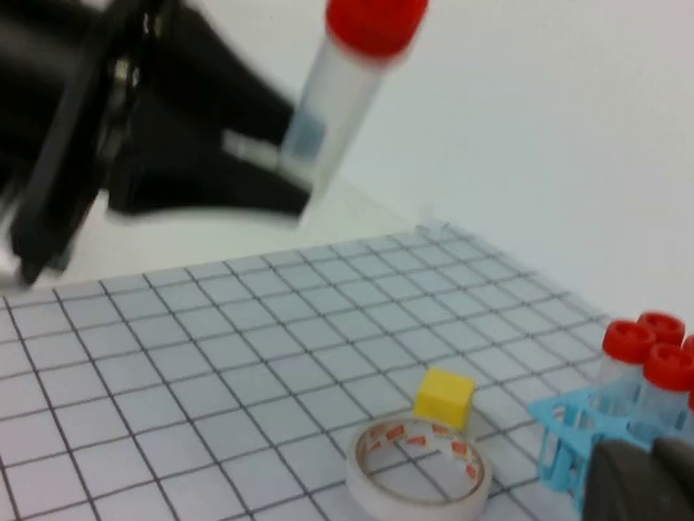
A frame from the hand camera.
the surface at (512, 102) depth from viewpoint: 79.6 cm
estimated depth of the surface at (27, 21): 26.6 cm
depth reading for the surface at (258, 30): 117.6 cm
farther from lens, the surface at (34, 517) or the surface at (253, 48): the surface at (253, 48)
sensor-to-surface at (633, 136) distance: 69.4 cm
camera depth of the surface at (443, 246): 82.5 cm
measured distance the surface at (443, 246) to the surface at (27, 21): 60.0 cm
